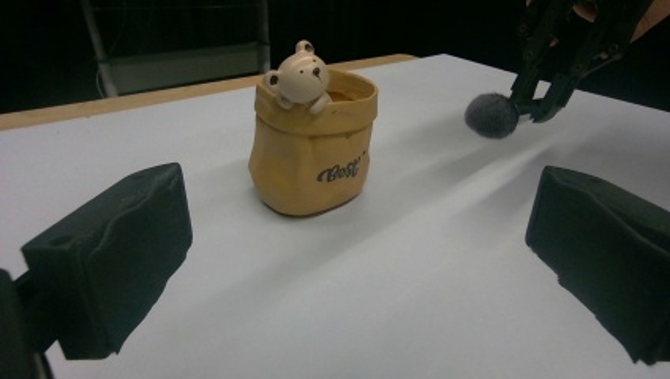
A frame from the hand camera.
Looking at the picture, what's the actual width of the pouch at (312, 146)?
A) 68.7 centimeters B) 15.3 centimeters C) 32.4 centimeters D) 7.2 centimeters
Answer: D
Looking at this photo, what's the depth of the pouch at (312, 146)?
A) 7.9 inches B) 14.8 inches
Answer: A
